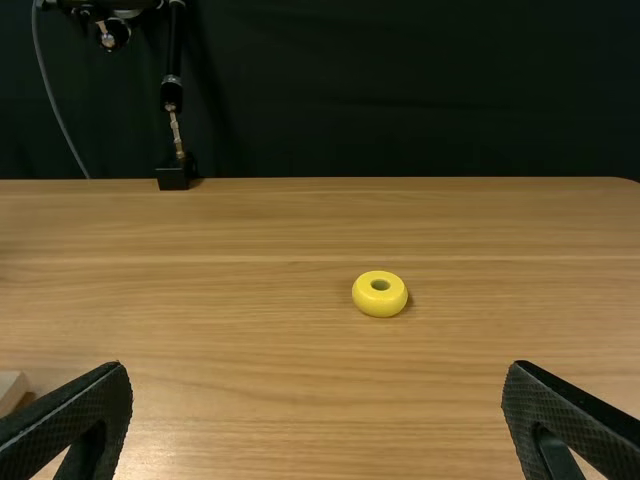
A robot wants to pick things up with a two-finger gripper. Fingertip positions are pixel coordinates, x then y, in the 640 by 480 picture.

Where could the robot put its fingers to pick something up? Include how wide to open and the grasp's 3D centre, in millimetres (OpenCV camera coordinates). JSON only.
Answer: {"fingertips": [[340, 296], [418, 304]], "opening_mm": 70, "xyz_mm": [59, 53, 351]}

